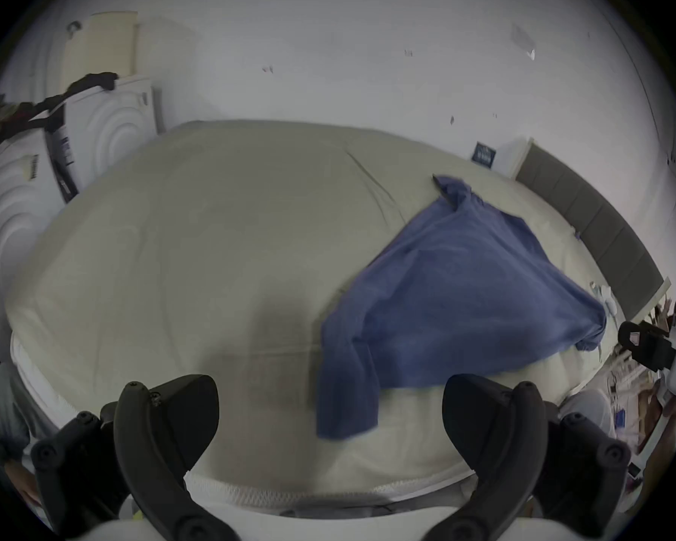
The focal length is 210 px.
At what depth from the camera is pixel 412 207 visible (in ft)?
0.92

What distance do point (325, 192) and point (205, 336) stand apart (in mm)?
213

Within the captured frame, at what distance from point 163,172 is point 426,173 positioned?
0.48m

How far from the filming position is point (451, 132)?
972 mm

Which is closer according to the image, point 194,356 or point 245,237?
point 194,356

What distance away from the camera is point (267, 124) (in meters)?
0.43

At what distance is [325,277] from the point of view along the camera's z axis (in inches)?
7.18

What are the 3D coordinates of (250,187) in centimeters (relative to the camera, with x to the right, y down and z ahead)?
(-11.0, -10.5, 24.5)

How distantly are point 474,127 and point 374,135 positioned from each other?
3.217 ft

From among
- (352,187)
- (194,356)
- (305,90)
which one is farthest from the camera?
(305,90)

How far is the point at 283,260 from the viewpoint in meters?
0.18

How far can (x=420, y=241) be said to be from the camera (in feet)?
0.73

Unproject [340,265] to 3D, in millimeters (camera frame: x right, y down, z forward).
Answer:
(3, -5, 193)

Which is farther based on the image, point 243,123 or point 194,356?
point 243,123

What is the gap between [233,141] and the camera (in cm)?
34.1

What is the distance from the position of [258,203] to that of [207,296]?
12.5 cm

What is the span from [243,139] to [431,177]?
0.38 m

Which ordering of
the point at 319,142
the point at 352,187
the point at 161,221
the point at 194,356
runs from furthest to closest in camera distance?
the point at 319,142 → the point at 352,187 → the point at 161,221 → the point at 194,356

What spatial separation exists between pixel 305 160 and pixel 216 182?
0.14 meters

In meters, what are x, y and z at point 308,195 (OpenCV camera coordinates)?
(-0.036, -0.093, 0.252)

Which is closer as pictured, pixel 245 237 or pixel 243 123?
pixel 245 237

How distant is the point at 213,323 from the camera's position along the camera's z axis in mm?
138

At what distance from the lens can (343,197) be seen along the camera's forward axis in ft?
0.86
